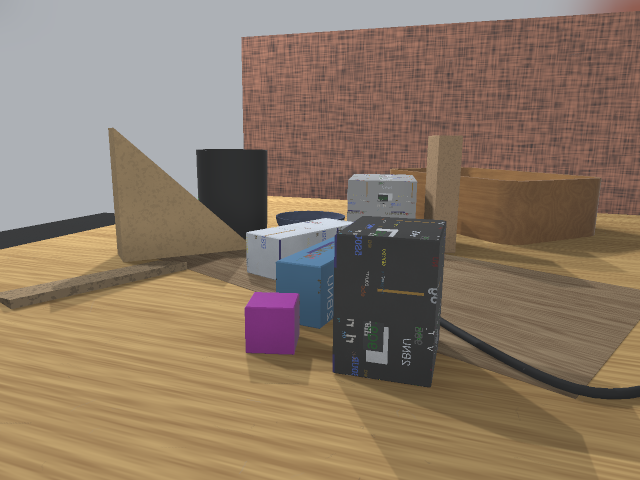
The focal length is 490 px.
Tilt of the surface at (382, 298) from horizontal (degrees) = 90
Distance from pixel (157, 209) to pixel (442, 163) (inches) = 11.7
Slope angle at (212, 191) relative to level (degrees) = 89
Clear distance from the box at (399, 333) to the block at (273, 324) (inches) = 1.1
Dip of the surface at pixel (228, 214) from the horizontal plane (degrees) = 89
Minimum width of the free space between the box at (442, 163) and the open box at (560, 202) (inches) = 1.7
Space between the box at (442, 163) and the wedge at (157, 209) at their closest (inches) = 7.7
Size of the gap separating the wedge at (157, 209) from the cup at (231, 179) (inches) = 0.5
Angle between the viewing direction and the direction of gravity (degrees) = 78
